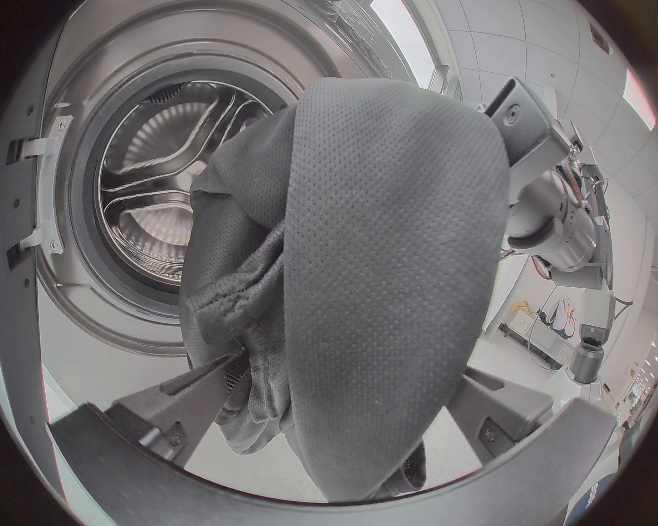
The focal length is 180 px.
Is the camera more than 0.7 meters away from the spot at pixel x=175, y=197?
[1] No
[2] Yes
[1]

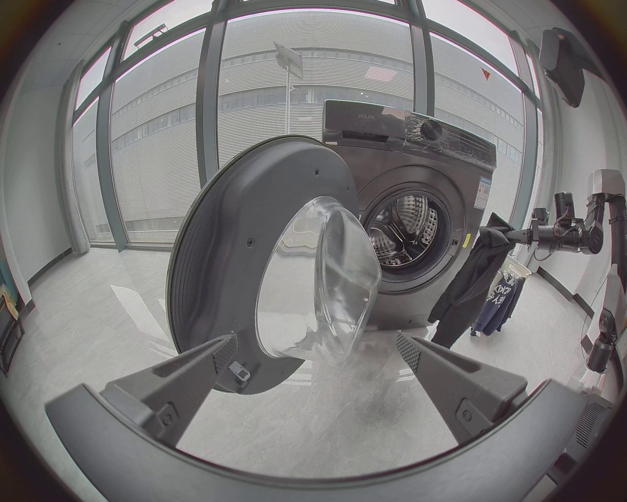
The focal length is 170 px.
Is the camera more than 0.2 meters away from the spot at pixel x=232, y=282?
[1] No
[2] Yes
[1]

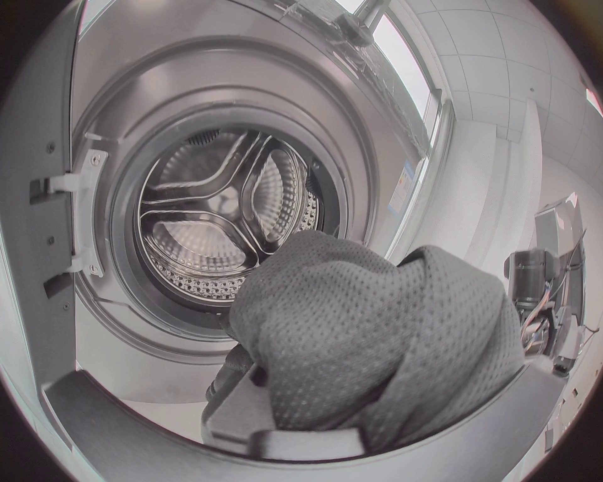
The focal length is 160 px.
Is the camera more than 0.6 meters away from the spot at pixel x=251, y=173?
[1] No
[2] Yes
[1]

